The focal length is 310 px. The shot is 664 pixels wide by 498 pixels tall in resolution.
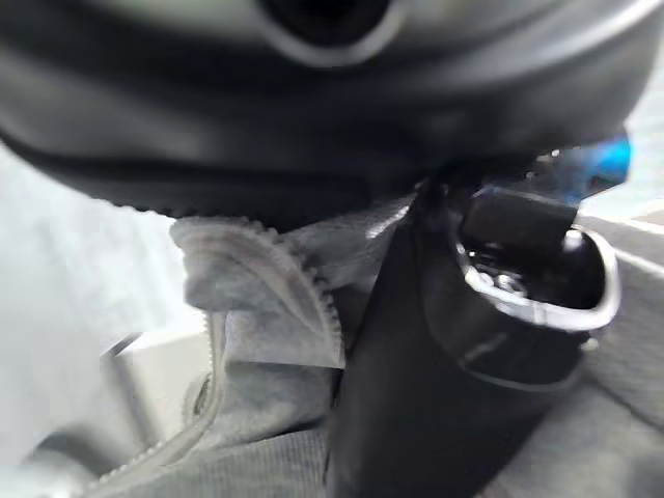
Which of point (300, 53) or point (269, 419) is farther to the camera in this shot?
point (269, 419)

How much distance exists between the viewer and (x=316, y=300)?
72 mm

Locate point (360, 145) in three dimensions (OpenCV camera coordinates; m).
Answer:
(0.003, -0.022, 0.061)

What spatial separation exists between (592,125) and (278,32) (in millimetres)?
64

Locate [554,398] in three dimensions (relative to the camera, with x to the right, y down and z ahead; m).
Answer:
(0.040, 0.027, 0.061)

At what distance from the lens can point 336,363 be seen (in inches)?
3.12

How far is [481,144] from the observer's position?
66mm

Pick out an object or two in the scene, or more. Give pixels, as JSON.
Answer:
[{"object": "garment", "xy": [269, 301]}]

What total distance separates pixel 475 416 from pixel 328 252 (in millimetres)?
47

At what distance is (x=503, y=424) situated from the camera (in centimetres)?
6.4

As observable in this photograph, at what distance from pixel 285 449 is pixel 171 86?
8.5 cm

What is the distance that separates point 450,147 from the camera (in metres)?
0.07

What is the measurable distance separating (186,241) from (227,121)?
3.1cm

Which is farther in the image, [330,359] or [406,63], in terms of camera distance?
[330,359]

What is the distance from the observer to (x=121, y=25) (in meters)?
0.04

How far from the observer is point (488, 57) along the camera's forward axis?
0.05 meters

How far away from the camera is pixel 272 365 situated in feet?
0.26
